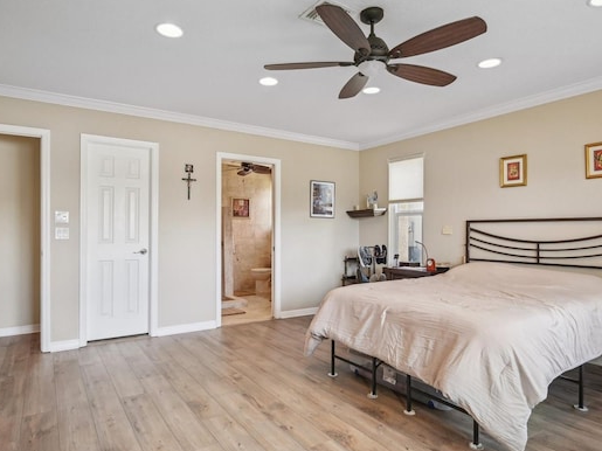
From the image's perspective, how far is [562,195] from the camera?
146 inches

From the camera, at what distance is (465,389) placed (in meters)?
2.04

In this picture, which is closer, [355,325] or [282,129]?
[355,325]

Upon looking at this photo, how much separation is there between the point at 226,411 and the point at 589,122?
390 centimetres

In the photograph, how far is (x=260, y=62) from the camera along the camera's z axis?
3.14 meters

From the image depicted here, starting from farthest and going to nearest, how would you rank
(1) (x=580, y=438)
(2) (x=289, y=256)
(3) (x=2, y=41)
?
(2) (x=289, y=256) → (3) (x=2, y=41) → (1) (x=580, y=438)

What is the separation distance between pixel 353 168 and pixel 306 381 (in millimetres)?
3782

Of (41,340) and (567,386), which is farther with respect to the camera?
(41,340)

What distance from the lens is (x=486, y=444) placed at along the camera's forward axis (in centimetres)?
221

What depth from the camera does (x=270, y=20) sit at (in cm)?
251

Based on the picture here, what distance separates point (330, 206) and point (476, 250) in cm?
222

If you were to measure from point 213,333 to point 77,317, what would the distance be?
142 cm

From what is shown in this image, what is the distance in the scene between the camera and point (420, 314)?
8.17ft

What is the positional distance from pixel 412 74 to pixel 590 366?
120 inches

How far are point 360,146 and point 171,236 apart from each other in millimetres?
3230

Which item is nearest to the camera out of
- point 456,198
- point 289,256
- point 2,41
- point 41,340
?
point 2,41

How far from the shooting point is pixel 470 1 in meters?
2.29

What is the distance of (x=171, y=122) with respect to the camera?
4573mm

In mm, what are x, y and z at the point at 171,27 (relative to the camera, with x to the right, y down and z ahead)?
(-859, -1313, 2588)

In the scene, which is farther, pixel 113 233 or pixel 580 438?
pixel 113 233

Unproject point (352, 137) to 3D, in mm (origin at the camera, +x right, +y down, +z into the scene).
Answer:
(752, -1288, 5706)

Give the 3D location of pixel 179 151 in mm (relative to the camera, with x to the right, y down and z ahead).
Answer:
(-1434, -877, 4627)

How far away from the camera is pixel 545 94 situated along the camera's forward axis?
3.77 metres
